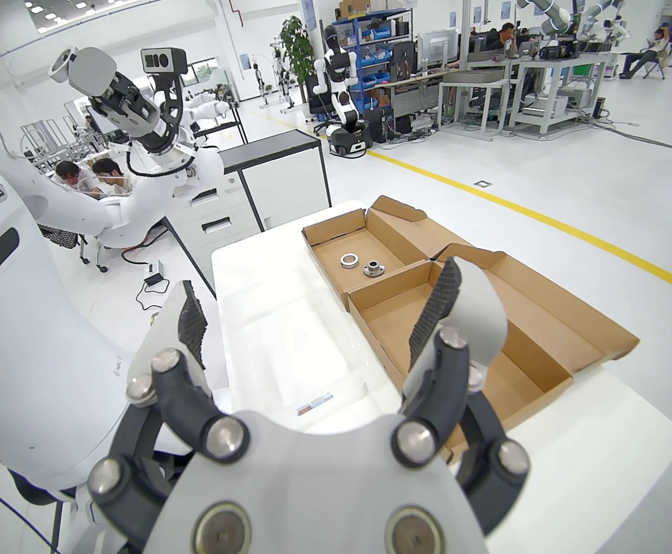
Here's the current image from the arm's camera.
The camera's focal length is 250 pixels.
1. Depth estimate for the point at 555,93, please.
2.82 m
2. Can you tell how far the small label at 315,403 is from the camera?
0.44 m
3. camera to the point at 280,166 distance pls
1.08 m
